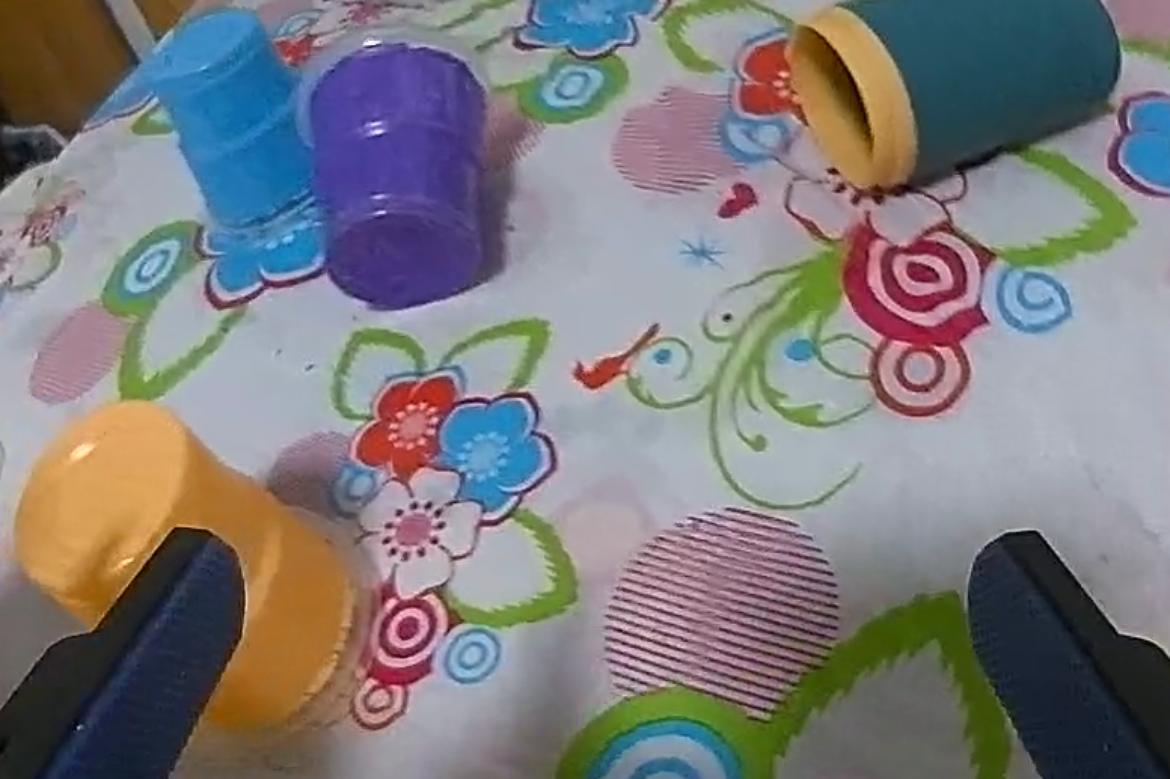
Operator: If you're looking at the purple cup @ (x=397, y=110) in the image and want to look at the blue cup @ (x=220, y=82) next, which way do you shift your gaze, right or left?
[A] left [B] right
Robot: [A]
Operator: If rows were numbered upward starting from the bottom edge, which of the purple cup @ (x=397, y=110) or the orange cup @ (x=128, y=476) would be in a lower-numbered row?
[A] the purple cup [B] the orange cup
Robot: [B]
Operator: Which of the purple cup @ (x=397, y=110) or the orange cup @ (x=128, y=476) would a ball rolled straight from the camera at constant speed take longer to hit, if aimed at each in turn?
[A] the purple cup [B] the orange cup
Robot: [A]
Operator: If this shot were printed on clear film and looked at from the front, would the teal cylindrical cup @ (x=915, y=82) appear on the right or left of the purple cup @ (x=397, y=110)?
[A] right [B] left
Robot: [A]
Operator: Reading the picture upward from its lower edge, which comes last, the orange cup @ (x=128, y=476) or the blue cup @ (x=220, y=82)?
[A] the blue cup [B] the orange cup
Robot: [A]
